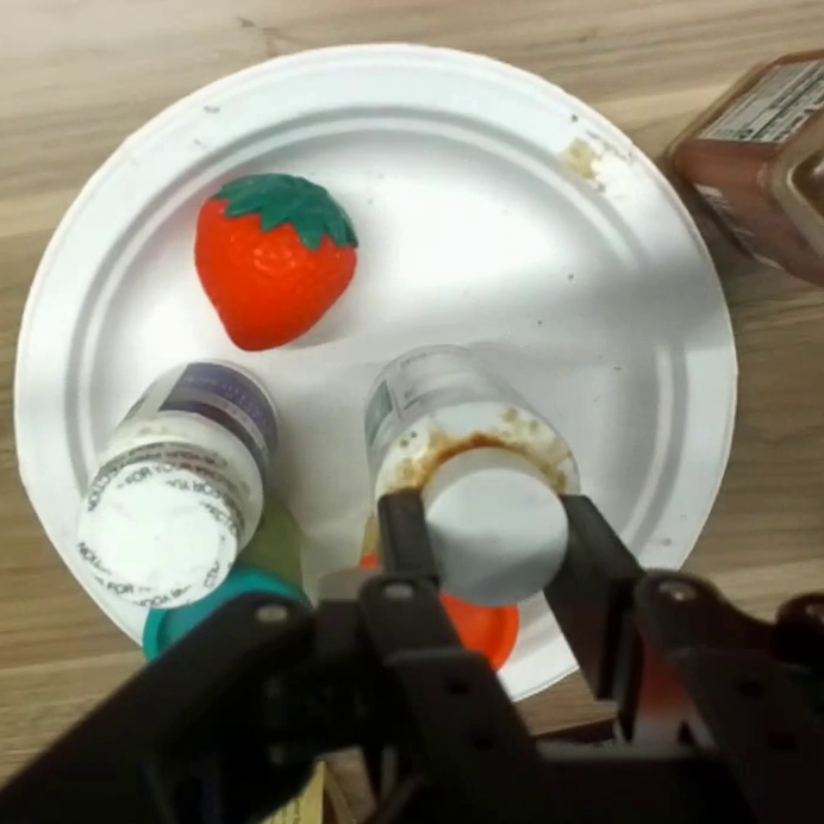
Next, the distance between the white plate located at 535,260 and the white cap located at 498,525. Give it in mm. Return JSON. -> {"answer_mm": 133}
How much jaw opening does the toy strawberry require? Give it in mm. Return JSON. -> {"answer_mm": 43}
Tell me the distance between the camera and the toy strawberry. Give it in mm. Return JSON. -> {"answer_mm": 224}
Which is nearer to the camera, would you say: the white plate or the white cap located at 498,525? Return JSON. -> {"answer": "white cap"}
